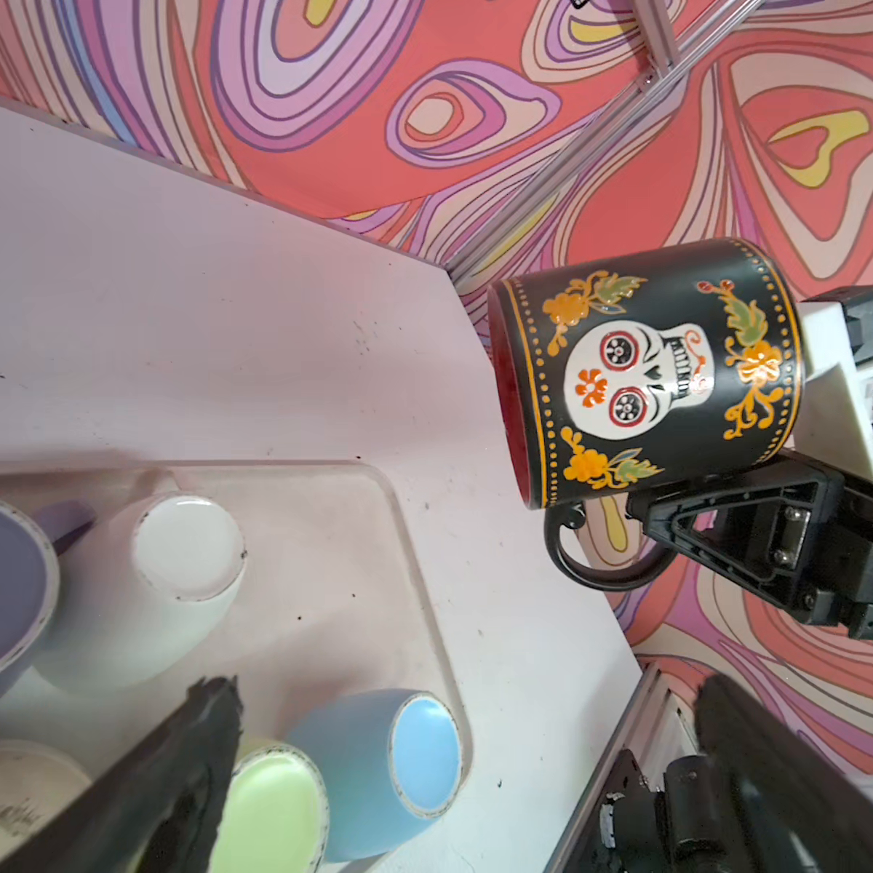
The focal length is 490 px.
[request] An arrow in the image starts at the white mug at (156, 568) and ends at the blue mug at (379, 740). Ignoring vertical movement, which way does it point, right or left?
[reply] Right.
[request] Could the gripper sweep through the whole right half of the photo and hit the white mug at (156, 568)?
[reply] No.
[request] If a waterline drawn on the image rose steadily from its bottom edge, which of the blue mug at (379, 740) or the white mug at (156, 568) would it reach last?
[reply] The white mug.
